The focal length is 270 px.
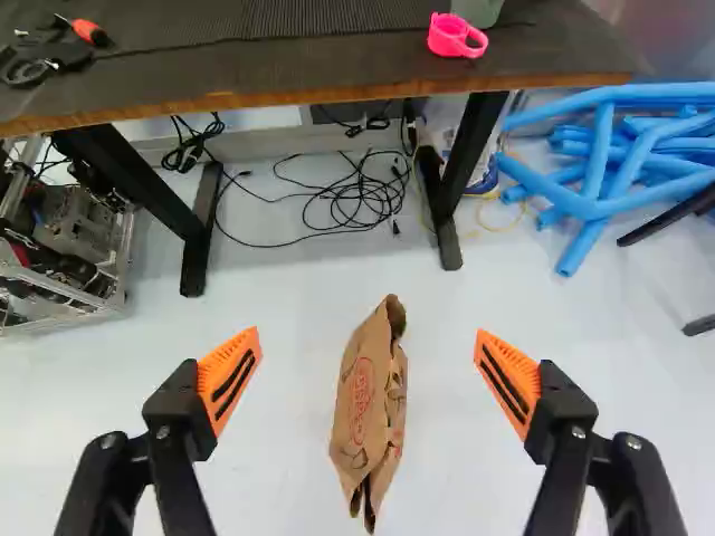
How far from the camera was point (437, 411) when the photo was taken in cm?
76.5

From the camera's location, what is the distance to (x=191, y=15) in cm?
40.3

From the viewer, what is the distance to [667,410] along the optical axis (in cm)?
76.4

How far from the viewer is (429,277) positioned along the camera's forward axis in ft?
3.079

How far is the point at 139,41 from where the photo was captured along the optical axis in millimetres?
375

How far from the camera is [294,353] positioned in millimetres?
831

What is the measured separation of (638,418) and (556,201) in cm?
71.3

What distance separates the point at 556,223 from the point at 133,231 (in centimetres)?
162.4

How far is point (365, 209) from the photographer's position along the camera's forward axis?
105.7cm

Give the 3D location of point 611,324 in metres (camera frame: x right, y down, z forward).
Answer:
(0.810, 0.151, 0.871)

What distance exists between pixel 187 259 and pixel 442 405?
0.950 m

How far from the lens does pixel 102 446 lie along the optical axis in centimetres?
9.7

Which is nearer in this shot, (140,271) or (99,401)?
(99,401)

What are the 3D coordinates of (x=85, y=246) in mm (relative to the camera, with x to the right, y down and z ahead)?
(-800, -93, 737)

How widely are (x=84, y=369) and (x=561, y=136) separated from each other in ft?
6.277

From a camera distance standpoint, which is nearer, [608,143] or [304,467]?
[304,467]

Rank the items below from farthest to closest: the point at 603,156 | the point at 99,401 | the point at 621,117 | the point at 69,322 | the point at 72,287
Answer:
1. the point at 621,117
2. the point at 603,156
3. the point at 69,322
4. the point at 99,401
5. the point at 72,287

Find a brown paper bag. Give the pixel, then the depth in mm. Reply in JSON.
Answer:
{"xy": [369, 404], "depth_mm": 526}
